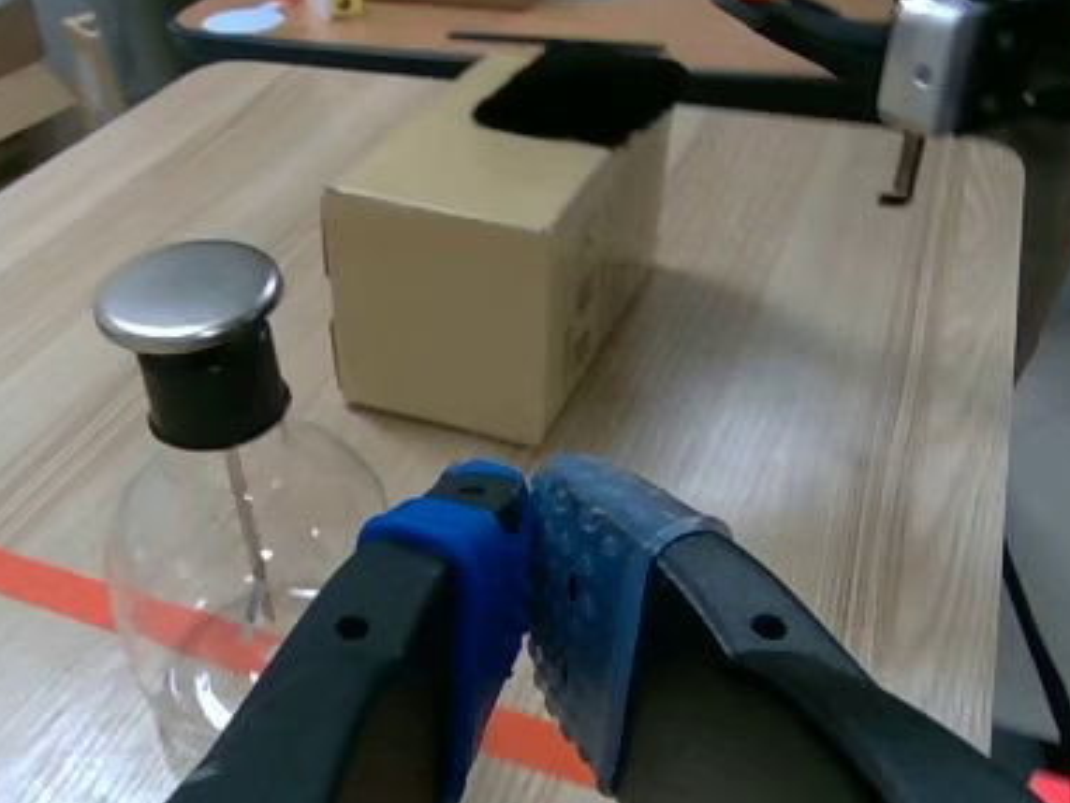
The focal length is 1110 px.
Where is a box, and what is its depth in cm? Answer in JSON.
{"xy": [484, 248], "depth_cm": 42.3}
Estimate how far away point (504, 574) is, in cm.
11.9
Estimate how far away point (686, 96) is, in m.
0.807
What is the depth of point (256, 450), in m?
0.306
